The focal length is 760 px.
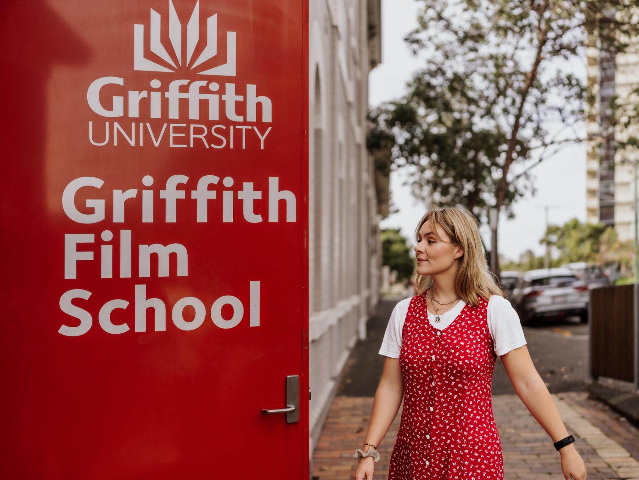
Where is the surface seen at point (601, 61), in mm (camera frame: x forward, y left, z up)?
(16752, -6186, 3912)

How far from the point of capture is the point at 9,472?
8.80 feet

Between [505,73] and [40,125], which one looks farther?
[505,73]

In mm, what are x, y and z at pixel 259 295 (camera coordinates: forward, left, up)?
(2963, 233, -216)

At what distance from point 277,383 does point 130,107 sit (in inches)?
47.3

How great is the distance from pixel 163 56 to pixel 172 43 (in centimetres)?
6

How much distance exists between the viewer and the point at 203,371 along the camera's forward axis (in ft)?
9.45

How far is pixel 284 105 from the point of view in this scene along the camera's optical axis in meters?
3.01

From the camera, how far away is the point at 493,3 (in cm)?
1698

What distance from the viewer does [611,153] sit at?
18.7 meters

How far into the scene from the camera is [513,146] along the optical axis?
17503 mm

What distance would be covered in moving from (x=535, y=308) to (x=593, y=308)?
993 centimetres

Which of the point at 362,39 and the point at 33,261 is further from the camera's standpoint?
the point at 362,39

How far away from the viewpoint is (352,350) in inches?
613

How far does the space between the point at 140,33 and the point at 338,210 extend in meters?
8.84

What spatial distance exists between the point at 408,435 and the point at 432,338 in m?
0.37

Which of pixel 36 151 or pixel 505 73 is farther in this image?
pixel 505 73

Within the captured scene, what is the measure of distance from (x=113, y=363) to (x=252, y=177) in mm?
881

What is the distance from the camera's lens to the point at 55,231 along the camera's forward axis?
2747 mm

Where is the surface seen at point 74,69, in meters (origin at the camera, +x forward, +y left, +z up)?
(2.79, 0.91, 0.63)

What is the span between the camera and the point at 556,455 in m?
6.42

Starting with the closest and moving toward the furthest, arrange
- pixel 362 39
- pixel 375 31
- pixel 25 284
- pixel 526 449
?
pixel 25 284 < pixel 526 449 < pixel 362 39 < pixel 375 31

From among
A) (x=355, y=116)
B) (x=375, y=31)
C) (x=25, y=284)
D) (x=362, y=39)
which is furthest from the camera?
(x=375, y=31)
